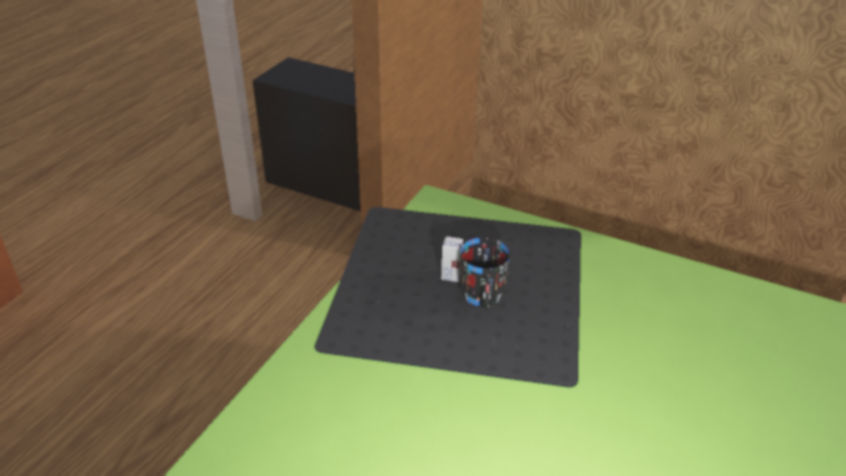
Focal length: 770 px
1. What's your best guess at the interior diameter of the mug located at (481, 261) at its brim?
About 3 in.
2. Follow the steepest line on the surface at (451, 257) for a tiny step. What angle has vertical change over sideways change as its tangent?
About 90 deg.
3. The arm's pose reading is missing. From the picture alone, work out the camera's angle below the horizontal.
About 37 deg.
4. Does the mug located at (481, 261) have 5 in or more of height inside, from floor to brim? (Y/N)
N.
